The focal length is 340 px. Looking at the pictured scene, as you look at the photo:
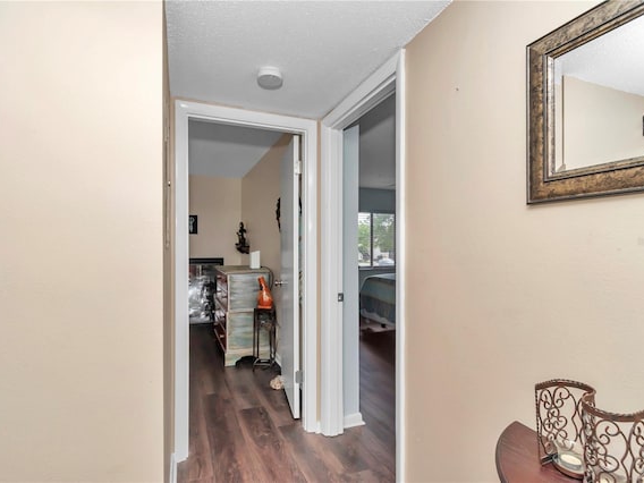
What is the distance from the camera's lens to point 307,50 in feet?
5.17

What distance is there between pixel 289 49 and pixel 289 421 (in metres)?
2.41

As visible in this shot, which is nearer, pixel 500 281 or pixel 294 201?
pixel 500 281

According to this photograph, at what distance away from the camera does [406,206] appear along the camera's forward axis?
1575mm

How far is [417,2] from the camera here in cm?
128

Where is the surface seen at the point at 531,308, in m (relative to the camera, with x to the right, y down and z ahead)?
(0.62, 0.20, 1.04)

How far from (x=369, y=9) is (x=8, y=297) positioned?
1573mm

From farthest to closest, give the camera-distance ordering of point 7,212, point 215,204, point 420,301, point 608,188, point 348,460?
point 215,204 → point 348,460 → point 420,301 → point 7,212 → point 608,188

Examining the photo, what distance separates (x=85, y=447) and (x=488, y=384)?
1.35 meters

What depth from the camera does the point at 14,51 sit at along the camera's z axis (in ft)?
3.37

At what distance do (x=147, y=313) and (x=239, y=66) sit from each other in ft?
4.14

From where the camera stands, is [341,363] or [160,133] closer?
[160,133]

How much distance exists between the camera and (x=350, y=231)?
2.53 m

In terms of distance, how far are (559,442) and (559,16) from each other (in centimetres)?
112

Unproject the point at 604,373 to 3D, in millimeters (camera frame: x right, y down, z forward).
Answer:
(702, 328, 866)

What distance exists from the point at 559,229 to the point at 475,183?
336 mm

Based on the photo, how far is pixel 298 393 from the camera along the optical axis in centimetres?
252

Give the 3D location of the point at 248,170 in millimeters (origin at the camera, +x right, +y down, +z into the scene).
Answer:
(-1063, -1026, 4932)

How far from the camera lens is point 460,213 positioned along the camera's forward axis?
128 cm

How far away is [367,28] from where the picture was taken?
1419 mm

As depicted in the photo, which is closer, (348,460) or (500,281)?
(500,281)

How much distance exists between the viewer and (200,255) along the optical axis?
533cm

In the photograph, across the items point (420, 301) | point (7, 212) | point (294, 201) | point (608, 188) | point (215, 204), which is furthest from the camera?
point (215, 204)
